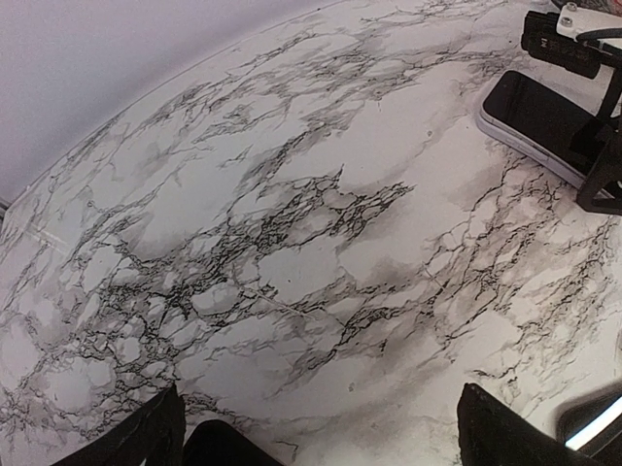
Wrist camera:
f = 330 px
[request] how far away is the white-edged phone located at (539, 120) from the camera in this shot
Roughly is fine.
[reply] 21cm
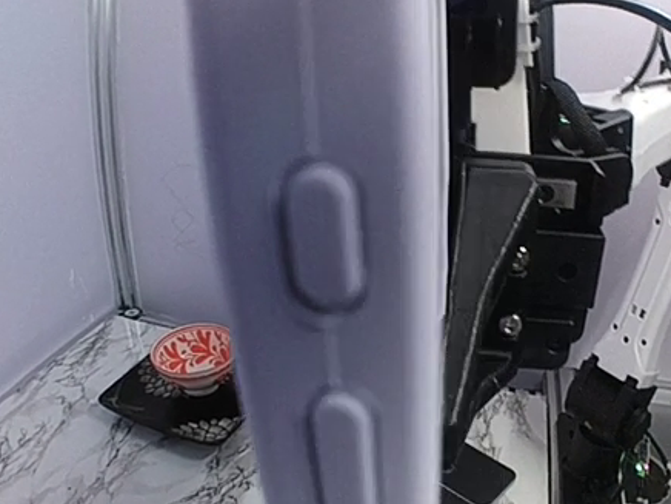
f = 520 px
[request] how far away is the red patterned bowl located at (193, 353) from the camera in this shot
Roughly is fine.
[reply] 67cm
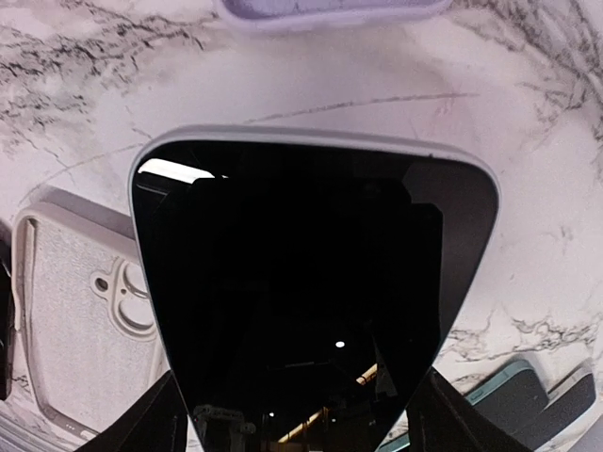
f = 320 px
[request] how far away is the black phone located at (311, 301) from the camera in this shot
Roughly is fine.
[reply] 7cm
